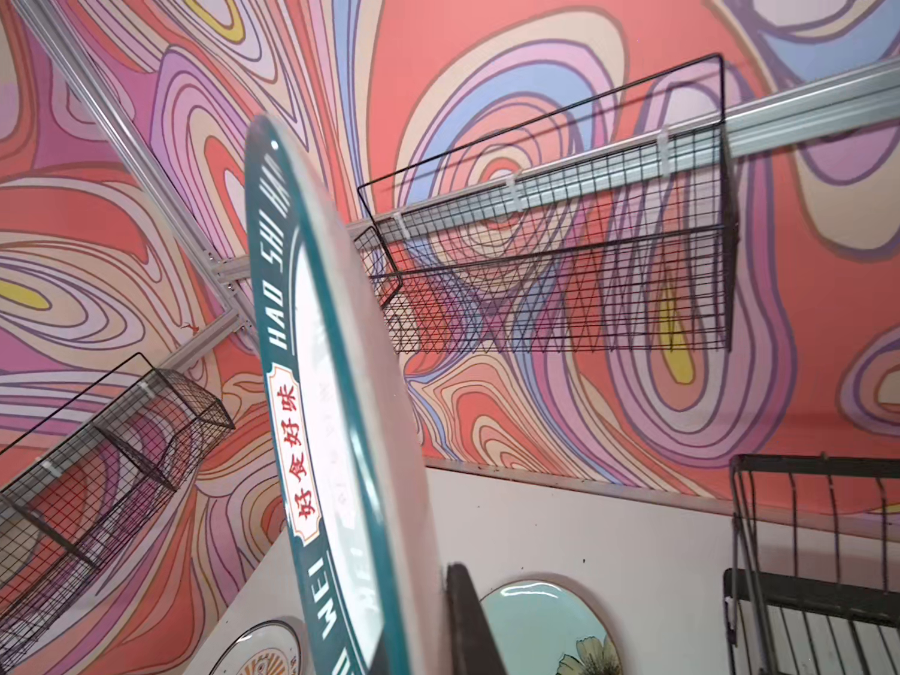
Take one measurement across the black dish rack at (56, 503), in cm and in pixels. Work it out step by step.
Physical size: about 18.2 cm
Endpoints: (29, 467), (104, 567)
Size in the image = sqrt((104 - 29)^2 + (567 - 467)^2) = 125 px
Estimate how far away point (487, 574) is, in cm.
59.5
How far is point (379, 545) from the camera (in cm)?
6.5
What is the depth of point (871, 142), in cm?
31.1
